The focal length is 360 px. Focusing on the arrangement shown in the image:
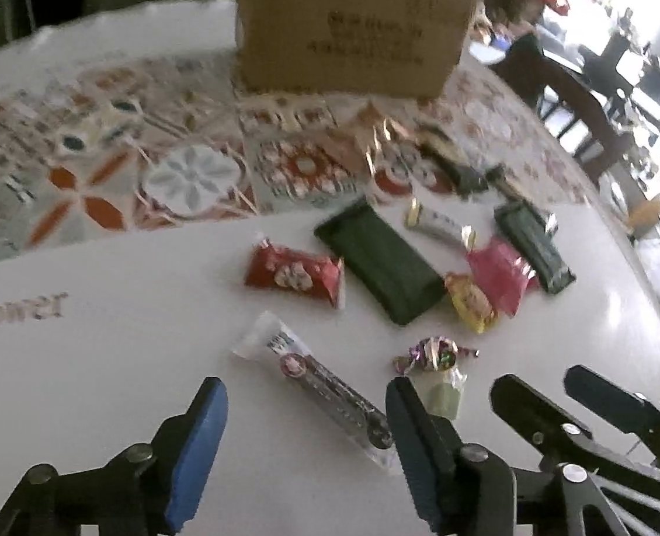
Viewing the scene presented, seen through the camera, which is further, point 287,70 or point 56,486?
point 287,70

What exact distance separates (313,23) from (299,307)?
0.258 meters

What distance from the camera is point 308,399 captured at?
18.2cm

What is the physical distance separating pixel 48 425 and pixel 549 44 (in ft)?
11.608

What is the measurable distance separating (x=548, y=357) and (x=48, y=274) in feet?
1.181

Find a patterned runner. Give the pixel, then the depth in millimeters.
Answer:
(78, 177), 231 millimeters

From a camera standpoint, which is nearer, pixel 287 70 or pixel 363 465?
pixel 363 465

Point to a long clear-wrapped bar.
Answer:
(318, 387)

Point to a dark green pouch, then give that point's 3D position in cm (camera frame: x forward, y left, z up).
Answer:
(379, 262), at (22.9, -3.2, 0.4)

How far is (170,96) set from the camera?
30.7 centimetres

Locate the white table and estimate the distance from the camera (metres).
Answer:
(20, 393), 0.140 metres

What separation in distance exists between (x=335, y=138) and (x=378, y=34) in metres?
0.134

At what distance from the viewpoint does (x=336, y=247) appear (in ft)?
0.756

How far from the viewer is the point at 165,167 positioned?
9.90 inches

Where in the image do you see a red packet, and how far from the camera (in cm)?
(294, 274), 20.3 cm

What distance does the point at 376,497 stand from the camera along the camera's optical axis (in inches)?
6.24

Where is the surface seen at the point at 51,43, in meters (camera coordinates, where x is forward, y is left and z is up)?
(0.374, 0.452, 0.393)

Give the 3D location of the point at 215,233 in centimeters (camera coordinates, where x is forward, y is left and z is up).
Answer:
(22.7, 7.5, 2.3)

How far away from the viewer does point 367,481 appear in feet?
0.534

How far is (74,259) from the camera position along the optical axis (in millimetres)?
194

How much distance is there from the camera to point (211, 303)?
200mm

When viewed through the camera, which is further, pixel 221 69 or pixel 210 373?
pixel 221 69
